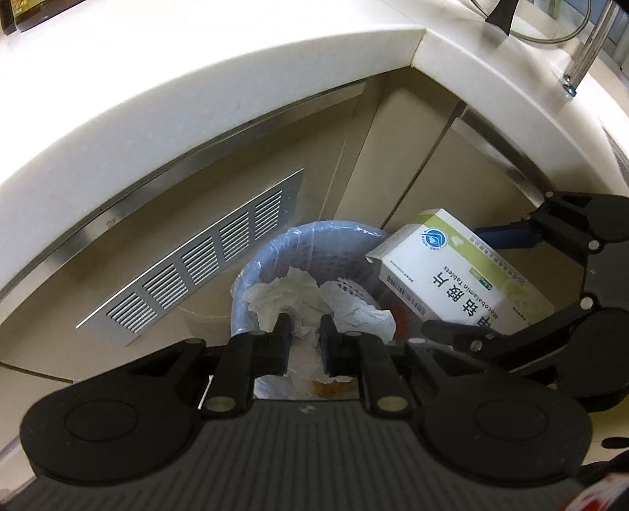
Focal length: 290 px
The distance from the camera to the tabletop near (196, 98) is 0.095 metres.
The distance from the camera to the box near (451, 283) is 0.174 metres.
The distance from the camera to the spot at pixel (482, 224) is 0.258 metres.
The distance from the camera to the bin near (274, 251) is 0.322 metres.
The distance from the camera to the crumpled tissue near (314, 298) is 0.158 metres.
The distance from the camera to the spot at pixel (365, 130) is 0.288 metres.
